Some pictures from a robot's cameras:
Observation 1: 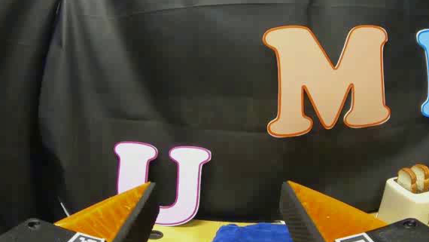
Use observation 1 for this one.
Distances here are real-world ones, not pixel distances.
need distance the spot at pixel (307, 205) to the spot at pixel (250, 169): 19.4 in.
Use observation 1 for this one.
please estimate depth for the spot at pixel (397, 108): 20.5 in.
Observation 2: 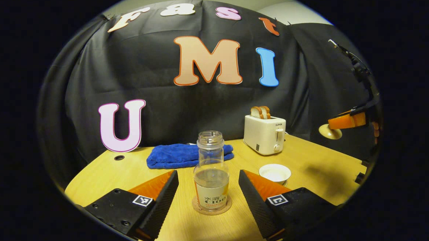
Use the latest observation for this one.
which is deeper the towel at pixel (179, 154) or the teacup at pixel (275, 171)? The towel.
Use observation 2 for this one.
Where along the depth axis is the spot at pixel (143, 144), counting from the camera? 19.6 in.
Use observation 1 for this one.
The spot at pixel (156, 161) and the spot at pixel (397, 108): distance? 27.0 in.
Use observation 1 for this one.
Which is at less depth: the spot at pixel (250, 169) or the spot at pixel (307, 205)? The spot at pixel (307, 205).
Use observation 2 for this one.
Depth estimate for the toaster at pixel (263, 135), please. 16.3 in.
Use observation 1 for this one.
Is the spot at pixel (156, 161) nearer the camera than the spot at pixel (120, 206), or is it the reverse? The spot at pixel (120, 206).
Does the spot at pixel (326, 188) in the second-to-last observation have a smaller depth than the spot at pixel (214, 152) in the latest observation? No.
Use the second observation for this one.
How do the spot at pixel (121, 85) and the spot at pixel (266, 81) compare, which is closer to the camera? The spot at pixel (121, 85).
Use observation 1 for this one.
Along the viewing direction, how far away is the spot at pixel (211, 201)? 25.3 in.
